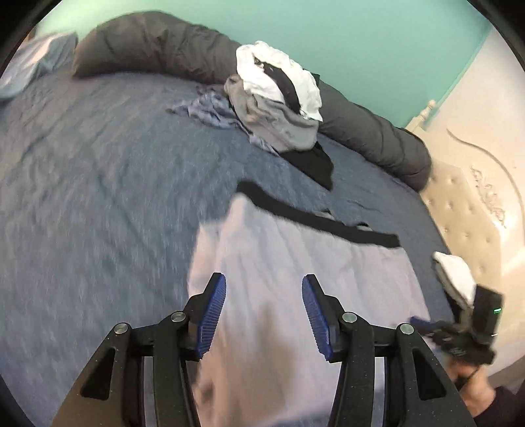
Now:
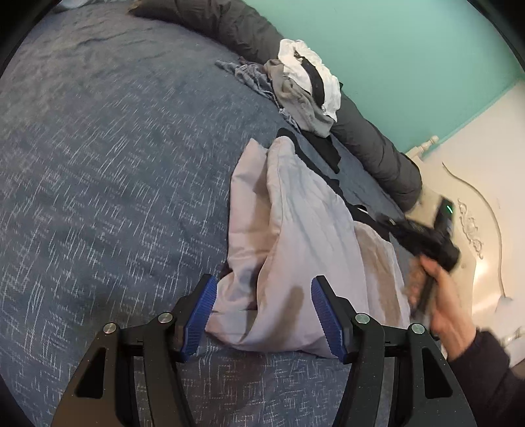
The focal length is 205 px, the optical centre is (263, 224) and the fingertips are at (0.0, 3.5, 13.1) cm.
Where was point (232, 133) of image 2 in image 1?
[187, 213]
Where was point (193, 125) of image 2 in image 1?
[141, 230]
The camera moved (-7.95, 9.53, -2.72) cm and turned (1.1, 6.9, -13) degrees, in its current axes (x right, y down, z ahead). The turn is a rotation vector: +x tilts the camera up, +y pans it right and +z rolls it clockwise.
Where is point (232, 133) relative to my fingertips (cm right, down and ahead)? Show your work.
In image 1: (187, 213)
Lens distortion: small
Corrected for the turn = (187, 213) rotated by (-1.1, -6.9, 13) degrees = (162, 196)
Shift in x = 162 - 232 = -70 px
Pixels from centre = 162 - 263 = -101 px
Depth = (focal length · move right - pixels from centre · move ahead) / shift = (205 · (-7.95) - (-101) · (-2.72)) / (-70) = (-1629.75 - 274.72) / (-70) = -1904.47 / (-70) = 27.2 cm
Right of the camera ≈ -4.5 cm
Down from the camera ≈ -13.1 cm
Offset = (right, down, depth) - fingertips = (-4.5, -13.1, 27.2) - (0.0, 3.5, 13.1) = (-4.5, -16.6, 14.1) cm
Between the fingers? no
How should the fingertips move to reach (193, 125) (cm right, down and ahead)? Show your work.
In image 1: (141, 230)
Lens distortion: too large to triangulate
Estimated depth ≈ 21.9 cm
Right of the camera ≈ -8.6 cm
Down from the camera ≈ -12.2 cm
Offset = (right, down, depth) - fingertips = (-8.6, -12.2, 21.9) - (0.0, 3.5, 13.1) = (-8.6, -15.7, 8.8) cm
Between the fingers? no
